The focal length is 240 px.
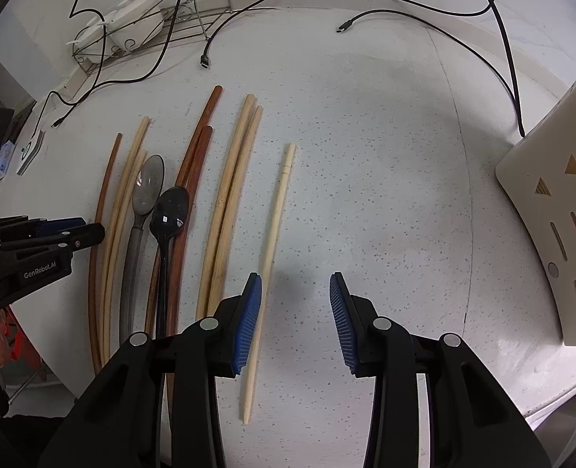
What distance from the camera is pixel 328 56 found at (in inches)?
7.60

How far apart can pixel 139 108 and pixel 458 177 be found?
32.7 cm

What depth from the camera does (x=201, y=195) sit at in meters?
0.169

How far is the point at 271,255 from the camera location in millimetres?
153

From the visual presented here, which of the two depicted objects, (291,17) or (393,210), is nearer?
(393,210)

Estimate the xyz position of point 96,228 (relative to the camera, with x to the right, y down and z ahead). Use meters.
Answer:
(-0.164, -0.002, 0.157)

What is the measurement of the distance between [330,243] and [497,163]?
0.574ft

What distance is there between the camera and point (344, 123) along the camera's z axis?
0.560ft

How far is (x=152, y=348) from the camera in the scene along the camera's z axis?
0.216 ft

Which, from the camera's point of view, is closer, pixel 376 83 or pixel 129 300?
pixel 129 300

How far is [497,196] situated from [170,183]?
27.2 cm

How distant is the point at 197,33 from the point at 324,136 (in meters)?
0.276

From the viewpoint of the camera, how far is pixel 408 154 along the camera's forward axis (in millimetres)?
159

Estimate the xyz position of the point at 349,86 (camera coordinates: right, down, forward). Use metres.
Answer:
(0.055, -0.130, 0.180)

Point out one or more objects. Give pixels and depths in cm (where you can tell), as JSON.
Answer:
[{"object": "perforated beige holder", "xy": [550, 216]}, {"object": "single cream chopstick", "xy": [275, 224], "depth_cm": 15.7}]

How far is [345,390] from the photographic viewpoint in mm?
127

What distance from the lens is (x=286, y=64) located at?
195 mm

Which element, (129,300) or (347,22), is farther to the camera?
(347,22)
